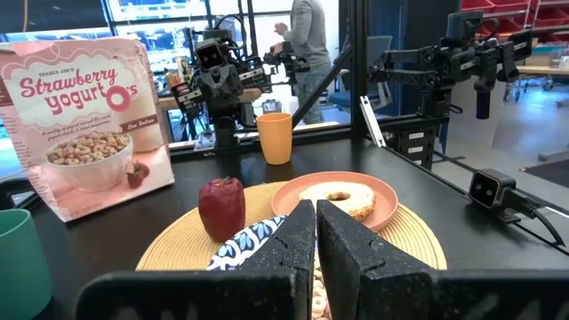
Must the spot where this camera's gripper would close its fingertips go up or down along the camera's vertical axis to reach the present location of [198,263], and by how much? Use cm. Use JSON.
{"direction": "down", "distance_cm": 10.5}

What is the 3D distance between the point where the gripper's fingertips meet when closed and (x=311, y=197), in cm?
33.4

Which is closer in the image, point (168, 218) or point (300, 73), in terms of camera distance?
point (168, 218)

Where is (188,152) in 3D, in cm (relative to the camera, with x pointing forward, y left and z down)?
(73.0, 25.0, -2.6)

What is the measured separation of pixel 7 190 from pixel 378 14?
3.815m

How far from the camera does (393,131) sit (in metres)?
0.822

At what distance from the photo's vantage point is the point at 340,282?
0.236 feet

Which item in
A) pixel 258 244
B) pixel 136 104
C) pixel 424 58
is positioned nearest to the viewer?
pixel 258 244

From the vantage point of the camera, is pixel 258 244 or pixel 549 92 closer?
pixel 258 244

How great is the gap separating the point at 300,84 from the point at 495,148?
2.388 meters

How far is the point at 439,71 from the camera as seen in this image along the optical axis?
2.600 feet

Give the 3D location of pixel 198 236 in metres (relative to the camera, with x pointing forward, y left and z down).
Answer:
(0.405, 0.125, 0.105)

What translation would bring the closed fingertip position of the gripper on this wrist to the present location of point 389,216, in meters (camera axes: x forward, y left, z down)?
(0.265, -0.124, 0.051)

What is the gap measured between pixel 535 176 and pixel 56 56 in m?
3.247

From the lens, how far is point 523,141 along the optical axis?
3.098 metres

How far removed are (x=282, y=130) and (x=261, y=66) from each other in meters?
0.136

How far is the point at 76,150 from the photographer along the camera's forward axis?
18.59 inches

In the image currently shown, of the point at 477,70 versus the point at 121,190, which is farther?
the point at 477,70

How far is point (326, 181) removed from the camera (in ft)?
1.689

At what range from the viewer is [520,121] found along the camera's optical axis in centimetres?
358.9

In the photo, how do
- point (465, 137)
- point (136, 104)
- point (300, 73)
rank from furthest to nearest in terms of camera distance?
point (465, 137)
point (300, 73)
point (136, 104)

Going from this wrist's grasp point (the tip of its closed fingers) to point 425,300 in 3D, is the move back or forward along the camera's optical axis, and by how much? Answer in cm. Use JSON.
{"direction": "back", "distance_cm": 7.3}

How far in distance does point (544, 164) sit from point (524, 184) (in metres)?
0.565

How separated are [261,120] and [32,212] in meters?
0.461

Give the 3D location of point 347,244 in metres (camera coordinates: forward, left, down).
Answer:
(0.070, -0.015, 0.020)

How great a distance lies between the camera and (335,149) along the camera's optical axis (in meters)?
0.711

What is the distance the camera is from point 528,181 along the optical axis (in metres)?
2.405
